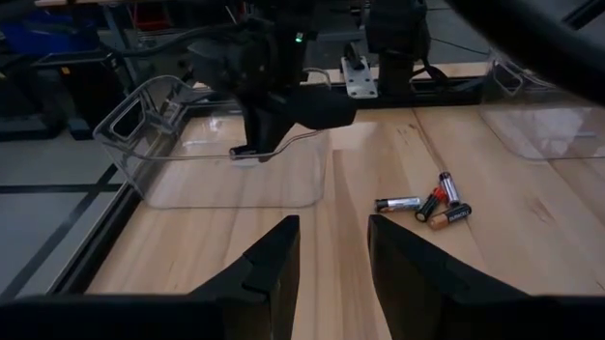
[request] What is the true 3D distance from the spot at pixel (395, 159) to the spot at pixel (47, 135)? Report lengths in centimetres. Digits only.
[reply] 259.8
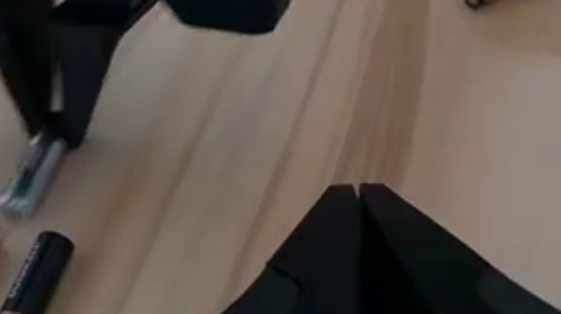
[request] What is the true 3D distance from the spot at pixel (442, 141) to the spot at pixel (2, 201)? Report lengths in centimetres. Digits only.
[reply] 18.1
